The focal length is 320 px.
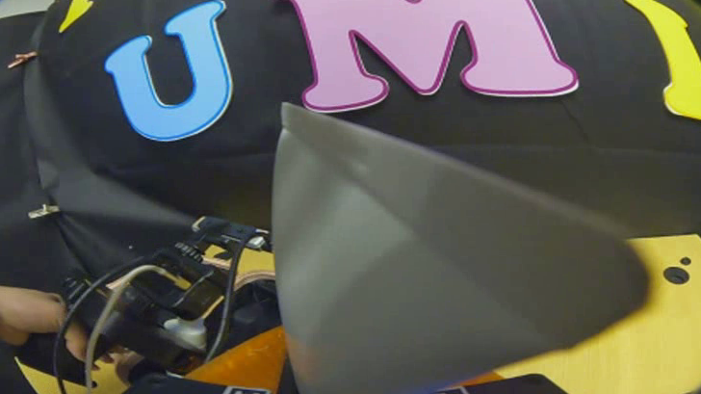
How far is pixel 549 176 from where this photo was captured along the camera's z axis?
36.8 cm

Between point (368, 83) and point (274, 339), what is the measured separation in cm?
35.3

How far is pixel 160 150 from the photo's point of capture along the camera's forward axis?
21.55 inches

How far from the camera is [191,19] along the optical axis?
41.5cm

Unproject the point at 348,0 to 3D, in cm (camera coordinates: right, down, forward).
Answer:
(0.0, -29.0, 32.4)

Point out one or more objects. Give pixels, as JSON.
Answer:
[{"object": "grey tapered tube", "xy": [414, 270]}]

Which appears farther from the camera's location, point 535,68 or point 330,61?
point 330,61

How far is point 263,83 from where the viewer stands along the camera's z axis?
421 millimetres

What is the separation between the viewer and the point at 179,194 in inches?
23.88

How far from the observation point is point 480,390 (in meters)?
0.07

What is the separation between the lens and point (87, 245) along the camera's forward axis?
0.63 meters

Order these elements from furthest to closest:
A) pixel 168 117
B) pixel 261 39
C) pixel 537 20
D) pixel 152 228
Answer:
1. pixel 152 228
2. pixel 168 117
3. pixel 261 39
4. pixel 537 20

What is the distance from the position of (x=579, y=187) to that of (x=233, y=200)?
625mm

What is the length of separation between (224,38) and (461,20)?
356 mm

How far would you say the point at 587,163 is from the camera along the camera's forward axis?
1.100 ft

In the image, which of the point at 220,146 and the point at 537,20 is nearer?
the point at 537,20

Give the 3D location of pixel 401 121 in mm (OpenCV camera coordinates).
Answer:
(67, -112, 390)

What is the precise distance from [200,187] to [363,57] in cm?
45.1
